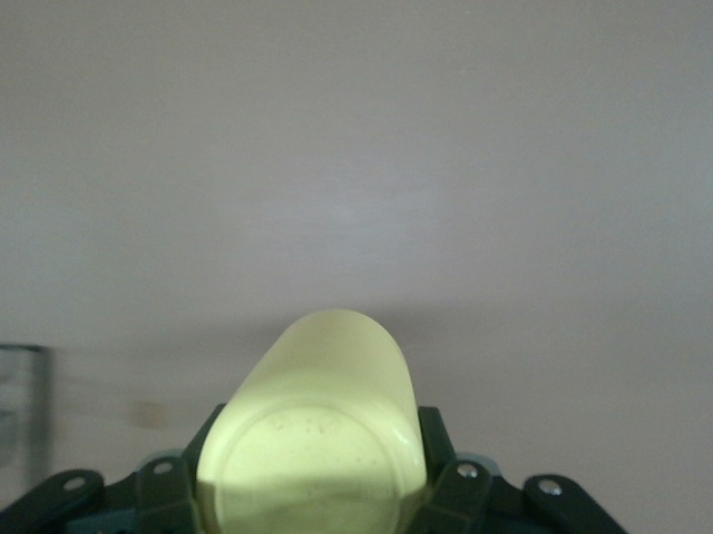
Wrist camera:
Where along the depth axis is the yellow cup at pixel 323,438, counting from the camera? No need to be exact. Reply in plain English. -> 11 cm from the camera.
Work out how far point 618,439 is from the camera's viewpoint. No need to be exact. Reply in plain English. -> Its depth is about 38 cm.
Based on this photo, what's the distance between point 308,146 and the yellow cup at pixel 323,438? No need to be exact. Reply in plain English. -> The distance is about 31 cm.
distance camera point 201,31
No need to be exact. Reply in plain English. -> About 37 cm from the camera.
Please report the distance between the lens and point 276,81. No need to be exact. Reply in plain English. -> Roughly 38 cm.
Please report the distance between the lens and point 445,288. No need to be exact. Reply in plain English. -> I'd say 38 cm.
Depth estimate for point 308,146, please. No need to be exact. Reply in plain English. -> Point 308,146 sits about 38 cm away.
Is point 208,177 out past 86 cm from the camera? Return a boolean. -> False
